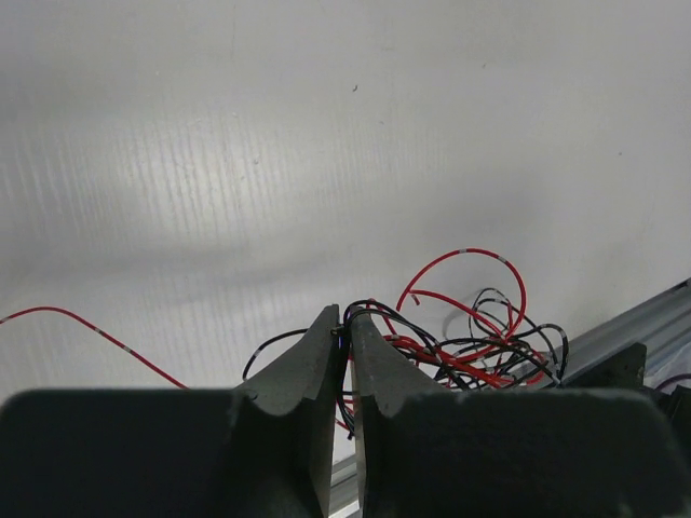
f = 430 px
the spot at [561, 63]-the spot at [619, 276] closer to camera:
the spot at [561, 63]
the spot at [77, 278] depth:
197 mm
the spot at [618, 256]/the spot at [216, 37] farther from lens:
the spot at [618, 256]
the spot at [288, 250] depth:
248 mm
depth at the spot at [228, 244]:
229 mm
